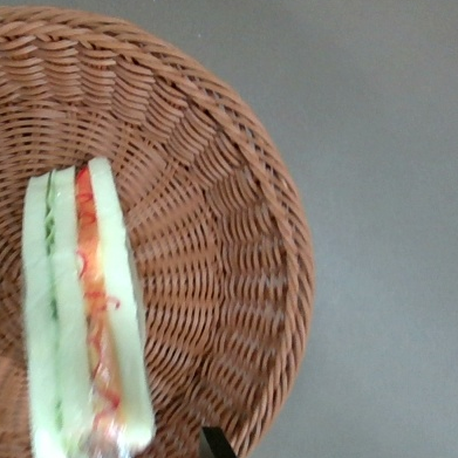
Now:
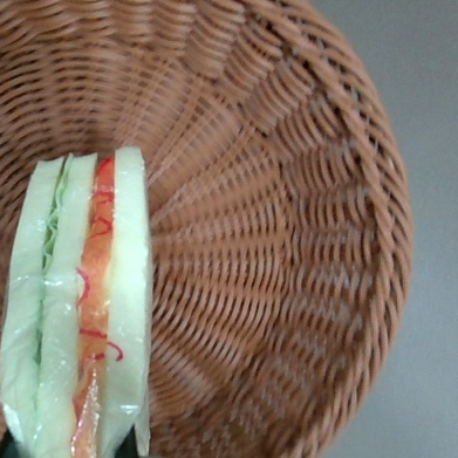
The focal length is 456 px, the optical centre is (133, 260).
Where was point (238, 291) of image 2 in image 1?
[181, 302]
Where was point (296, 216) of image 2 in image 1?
[222, 232]
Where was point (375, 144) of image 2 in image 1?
[270, 169]
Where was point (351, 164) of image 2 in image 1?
[254, 186]
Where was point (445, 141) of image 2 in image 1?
[334, 160]
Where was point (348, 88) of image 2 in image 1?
[243, 127]
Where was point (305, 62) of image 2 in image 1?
[205, 110]
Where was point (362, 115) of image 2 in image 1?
[257, 147]
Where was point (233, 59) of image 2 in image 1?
[151, 110]
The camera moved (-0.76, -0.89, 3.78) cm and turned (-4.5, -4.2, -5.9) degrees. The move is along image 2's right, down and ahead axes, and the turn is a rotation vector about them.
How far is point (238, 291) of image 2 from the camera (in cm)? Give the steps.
In image 1: (181, 302)
Lens distortion: small
Corrected for the turn = (181, 302) rotated by (4.5, 4.2, 5.9) degrees = (212, 273)
Parallax in x = 212 - 238 = -26 px
Pixels from centre = 212 - 133 = 79 px
Depth = (focal length * move right - pixels from centre * move ahead) / parallax = (456 * (-0.76) - 79 * 3.78) / (-26) = (-346.56 - 298.62) / (-26) = -645.18 / (-26) = 24.8 cm
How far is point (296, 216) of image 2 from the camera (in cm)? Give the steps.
In image 1: (222, 232)
Lens distortion: small
Corrected for the turn = (222, 232) rotated by (4.5, 4.2, 5.9) degrees = (262, 206)
Parallax in x = 262 - 296 = -34 px
Pixels from centre = 262 - 133 = 129 px
Depth = (focal length * move right - pixels from centre * move ahead) / parallax = (456 * (-0.76) - 129 * 3.78) / (-34) = (-346.56 - 487.62) / (-34) = -834.18 / (-34) = 24.5 cm
